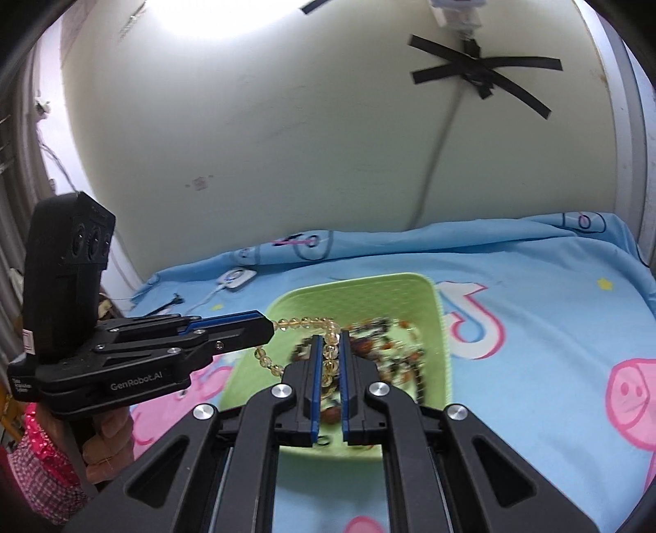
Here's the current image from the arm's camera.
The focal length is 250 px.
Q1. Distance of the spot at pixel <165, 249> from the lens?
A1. Approximately 57.9 cm

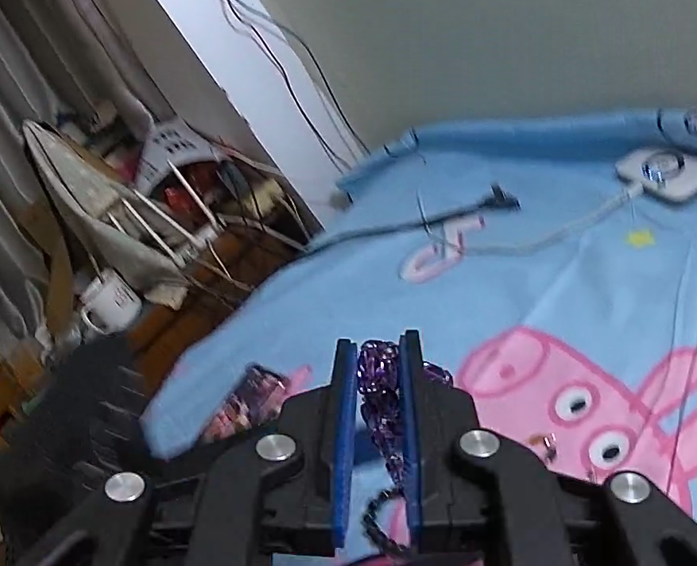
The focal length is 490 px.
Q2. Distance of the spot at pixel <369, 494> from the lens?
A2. Approximately 32.2 cm

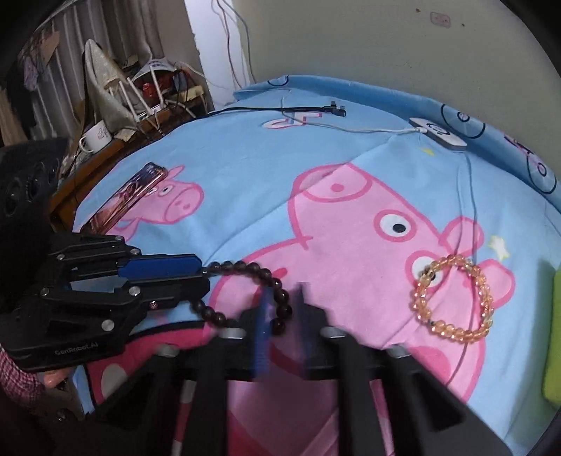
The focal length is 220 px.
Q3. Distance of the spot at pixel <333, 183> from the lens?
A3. Approximately 18.5 cm

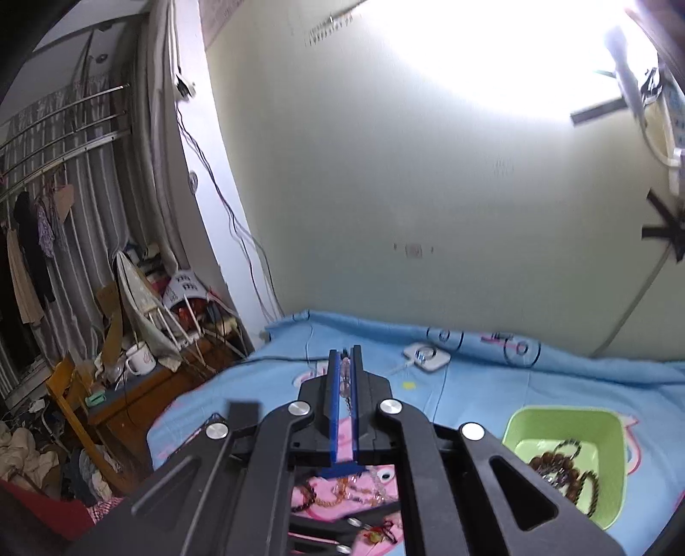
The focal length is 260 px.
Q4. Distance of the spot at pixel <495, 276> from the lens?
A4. Approximately 38.1 cm

